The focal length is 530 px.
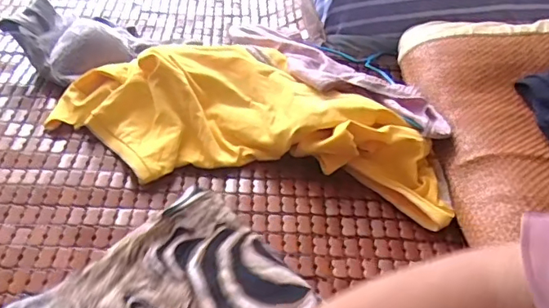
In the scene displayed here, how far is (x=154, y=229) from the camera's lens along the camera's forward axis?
548 mm

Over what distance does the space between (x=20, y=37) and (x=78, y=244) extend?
0.360 meters

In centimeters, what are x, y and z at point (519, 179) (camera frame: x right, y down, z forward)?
(28.5, 2.9, 63.0)

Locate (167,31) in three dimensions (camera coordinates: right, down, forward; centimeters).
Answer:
(-19.1, -21.8, 92.5)

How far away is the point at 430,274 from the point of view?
0.304 metres

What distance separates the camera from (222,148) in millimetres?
684

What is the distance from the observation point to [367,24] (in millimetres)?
896

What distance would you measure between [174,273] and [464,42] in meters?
0.556

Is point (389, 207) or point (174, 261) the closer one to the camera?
point (174, 261)

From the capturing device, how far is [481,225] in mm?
596

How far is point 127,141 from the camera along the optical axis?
2.201ft

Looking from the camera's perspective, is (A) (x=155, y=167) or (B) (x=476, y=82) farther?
(B) (x=476, y=82)

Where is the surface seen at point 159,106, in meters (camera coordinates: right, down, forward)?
(-0.153, -0.063, 0.693)

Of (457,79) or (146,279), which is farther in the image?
(457,79)

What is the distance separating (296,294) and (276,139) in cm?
22.1

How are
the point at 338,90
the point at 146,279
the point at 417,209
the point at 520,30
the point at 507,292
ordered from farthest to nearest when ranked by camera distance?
the point at 520,30, the point at 338,90, the point at 417,209, the point at 146,279, the point at 507,292

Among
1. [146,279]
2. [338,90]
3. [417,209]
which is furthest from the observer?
[338,90]

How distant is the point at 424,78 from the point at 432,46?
0.071 meters

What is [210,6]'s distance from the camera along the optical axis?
0.992 meters

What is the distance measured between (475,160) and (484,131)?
0.055 meters

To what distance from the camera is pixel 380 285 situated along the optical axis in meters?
0.311

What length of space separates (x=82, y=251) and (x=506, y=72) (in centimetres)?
63.1

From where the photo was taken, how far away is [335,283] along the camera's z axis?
0.575 metres
